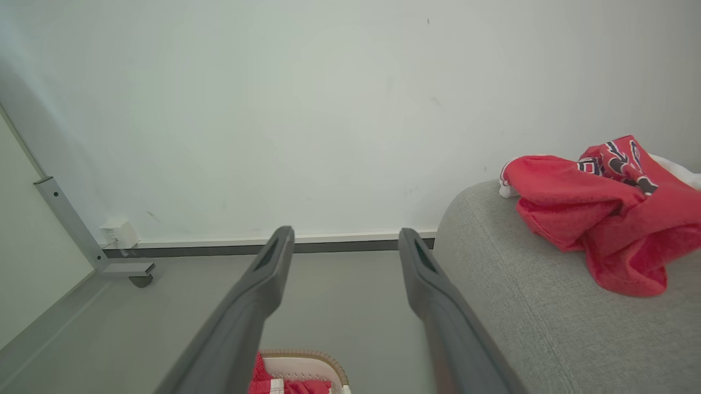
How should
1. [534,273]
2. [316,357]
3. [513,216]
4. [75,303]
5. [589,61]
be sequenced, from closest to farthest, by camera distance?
[534,273], [513,216], [316,357], [589,61], [75,303]

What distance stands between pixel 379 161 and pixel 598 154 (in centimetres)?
45.9

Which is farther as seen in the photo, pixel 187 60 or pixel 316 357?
pixel 187 60

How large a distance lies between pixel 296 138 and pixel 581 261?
0.626 m

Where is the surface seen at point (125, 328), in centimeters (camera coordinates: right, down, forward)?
(-61.7, 30.6, 70.6)

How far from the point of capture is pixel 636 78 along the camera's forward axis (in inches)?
21.28

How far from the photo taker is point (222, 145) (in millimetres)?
726

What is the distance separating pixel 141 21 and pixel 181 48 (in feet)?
0.338

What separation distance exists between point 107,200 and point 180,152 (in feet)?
1.224

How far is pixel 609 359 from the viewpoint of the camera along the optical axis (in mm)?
189

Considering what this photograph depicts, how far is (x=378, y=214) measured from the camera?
792 mm

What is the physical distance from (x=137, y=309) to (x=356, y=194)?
72.5cm

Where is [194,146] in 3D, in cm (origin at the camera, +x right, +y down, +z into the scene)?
(-43.2, -19.7, 73.6)

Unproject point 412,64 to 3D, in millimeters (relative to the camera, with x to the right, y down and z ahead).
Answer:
(136, -336, 582)

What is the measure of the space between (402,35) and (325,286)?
2.104 feet

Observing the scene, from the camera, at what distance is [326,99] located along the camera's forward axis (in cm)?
63.9

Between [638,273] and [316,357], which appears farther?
[316,357]

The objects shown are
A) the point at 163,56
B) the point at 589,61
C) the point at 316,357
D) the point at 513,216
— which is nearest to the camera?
the point at 513,216

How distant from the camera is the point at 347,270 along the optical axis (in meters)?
0.805

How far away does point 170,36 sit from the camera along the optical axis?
0.595m

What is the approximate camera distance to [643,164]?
0.257 metres

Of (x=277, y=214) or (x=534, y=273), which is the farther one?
(x=277, y=214)

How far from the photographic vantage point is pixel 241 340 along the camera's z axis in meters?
0.066
